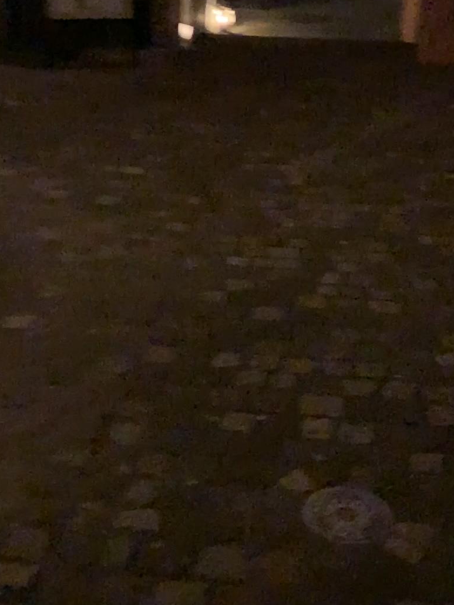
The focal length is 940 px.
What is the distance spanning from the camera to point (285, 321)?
2.90 meters

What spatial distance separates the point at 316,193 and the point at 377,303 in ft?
3.44

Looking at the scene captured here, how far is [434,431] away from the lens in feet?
7.65

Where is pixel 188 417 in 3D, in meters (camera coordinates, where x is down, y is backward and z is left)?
(0.29, -2.36, 0.10)

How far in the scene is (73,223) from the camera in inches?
137

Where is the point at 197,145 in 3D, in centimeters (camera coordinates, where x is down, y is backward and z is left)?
(-74, -434, 14)

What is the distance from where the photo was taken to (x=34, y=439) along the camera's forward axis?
2.23 m

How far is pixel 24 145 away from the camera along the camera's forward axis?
4169 mm

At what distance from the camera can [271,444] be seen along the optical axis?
7.46ft

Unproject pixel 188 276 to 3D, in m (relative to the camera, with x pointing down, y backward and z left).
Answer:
(-0.09, -3.18, 0.13)

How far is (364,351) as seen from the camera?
271 cm

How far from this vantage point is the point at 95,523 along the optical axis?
6.44ft

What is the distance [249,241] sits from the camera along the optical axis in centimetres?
349
